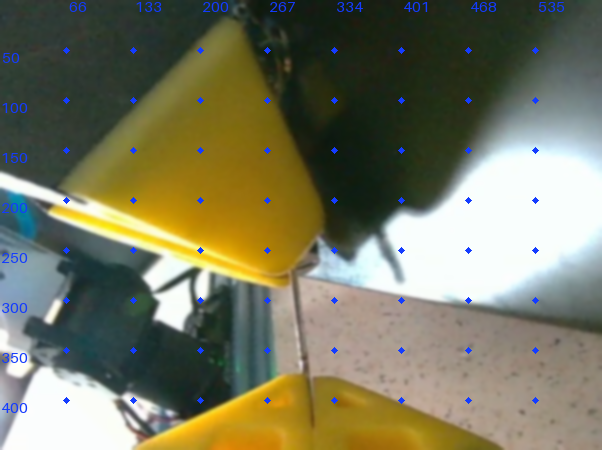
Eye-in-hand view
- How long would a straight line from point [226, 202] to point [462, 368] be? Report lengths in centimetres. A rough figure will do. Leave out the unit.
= 21
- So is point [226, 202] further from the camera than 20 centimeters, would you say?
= No.
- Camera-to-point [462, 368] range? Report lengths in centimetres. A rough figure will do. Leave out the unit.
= 25
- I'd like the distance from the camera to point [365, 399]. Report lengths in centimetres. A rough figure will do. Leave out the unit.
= 8
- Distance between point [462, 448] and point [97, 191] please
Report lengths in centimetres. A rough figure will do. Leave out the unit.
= 6
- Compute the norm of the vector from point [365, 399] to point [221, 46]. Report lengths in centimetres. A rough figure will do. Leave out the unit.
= 6
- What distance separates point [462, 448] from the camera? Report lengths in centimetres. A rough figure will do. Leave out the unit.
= 6
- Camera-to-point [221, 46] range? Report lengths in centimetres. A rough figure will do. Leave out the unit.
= 7
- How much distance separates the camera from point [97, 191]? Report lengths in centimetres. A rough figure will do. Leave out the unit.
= 7
